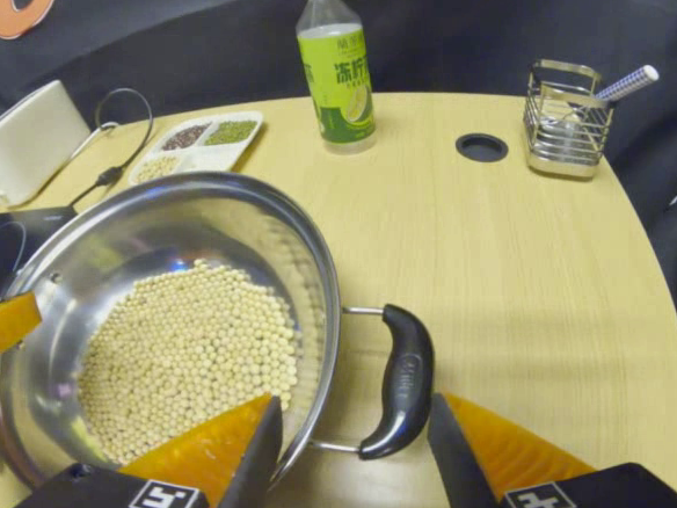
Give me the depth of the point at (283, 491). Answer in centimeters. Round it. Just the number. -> 18
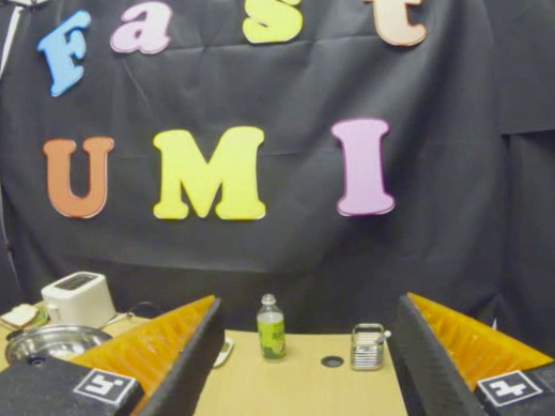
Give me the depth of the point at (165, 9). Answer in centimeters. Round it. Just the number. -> 102
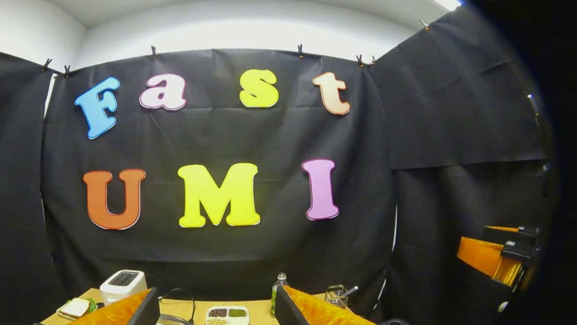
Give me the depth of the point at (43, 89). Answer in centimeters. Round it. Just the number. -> 61
